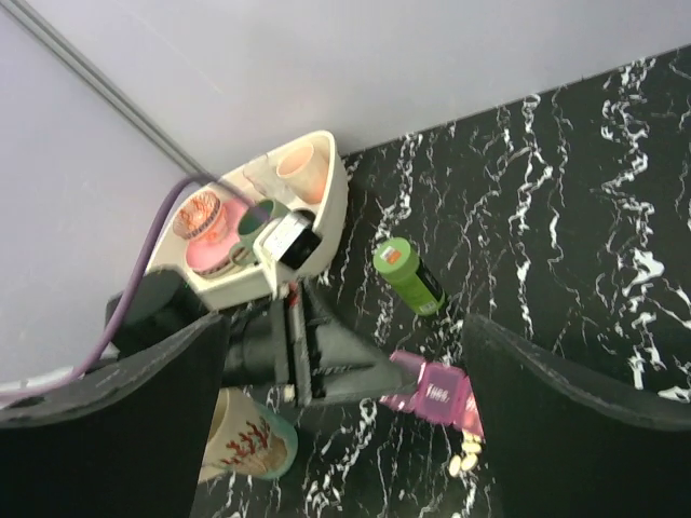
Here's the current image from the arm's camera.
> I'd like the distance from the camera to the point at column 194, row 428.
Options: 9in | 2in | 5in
5in
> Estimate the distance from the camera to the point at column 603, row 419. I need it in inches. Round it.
3in.
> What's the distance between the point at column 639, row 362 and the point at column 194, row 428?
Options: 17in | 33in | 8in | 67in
17in
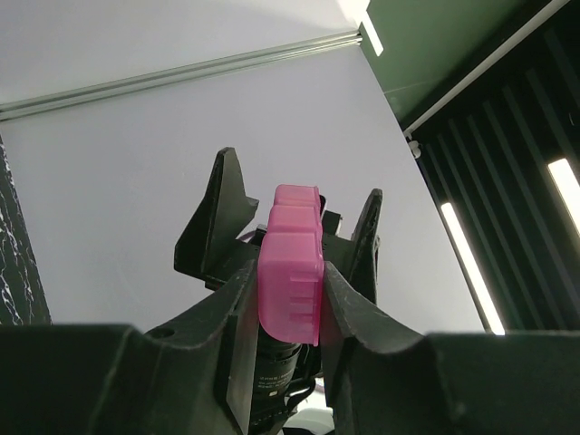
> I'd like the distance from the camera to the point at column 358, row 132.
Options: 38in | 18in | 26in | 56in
38in
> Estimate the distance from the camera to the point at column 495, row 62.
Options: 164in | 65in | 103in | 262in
103in
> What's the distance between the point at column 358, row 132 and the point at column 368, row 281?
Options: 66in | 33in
33in
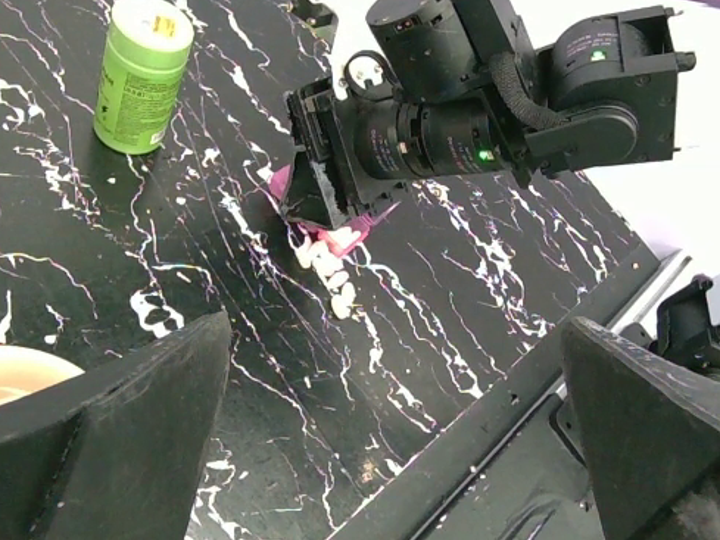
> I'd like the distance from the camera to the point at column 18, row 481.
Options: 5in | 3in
3in
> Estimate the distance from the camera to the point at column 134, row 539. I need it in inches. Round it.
4in.
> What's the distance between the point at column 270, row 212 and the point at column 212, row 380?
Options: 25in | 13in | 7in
13in
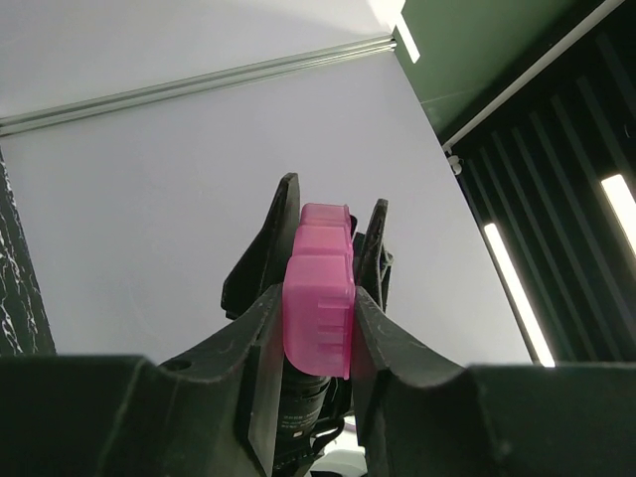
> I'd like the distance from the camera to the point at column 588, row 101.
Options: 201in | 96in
96in
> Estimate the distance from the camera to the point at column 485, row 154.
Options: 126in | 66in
126in
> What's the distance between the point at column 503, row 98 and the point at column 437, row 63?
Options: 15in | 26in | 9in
26in
